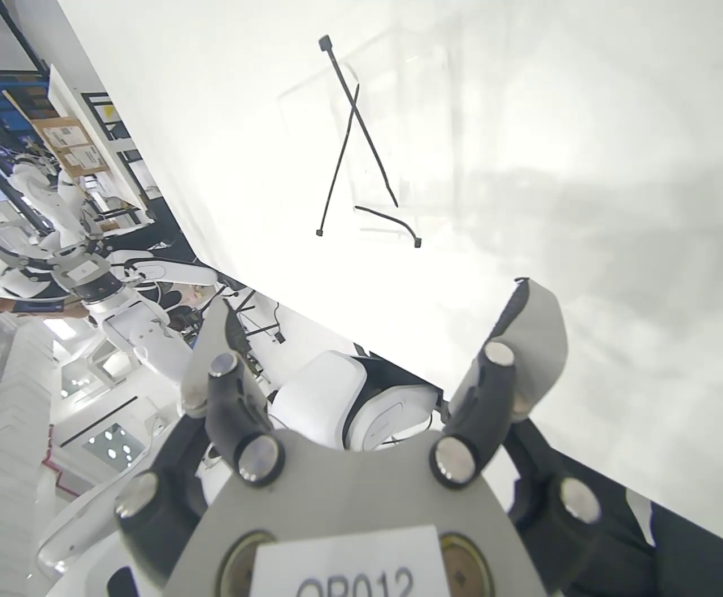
Along the camera's viewing axis, point (510, 151) is 0.129 m out.
The z-distance from the camera to point (99, 392) is 4.276 m.
The estimated distance from point (445, 169) to point (153, 260) is 1.985 m.
The straight-line distance between point (403, 16) and point (482, 364) is 0.172 m.
The actual distance between point (251, 57) and point (99, 392) is close to 6.424 m.
Between point (445, 169) and point (482, 364), the one that comes first in depth is point (482, 364).
Of point (153, 260) and point (403, 16), the one in front from the camera's view is point (403, 16).
Along the camera's viewing axis, point (251, 57) is 0.211 m out.
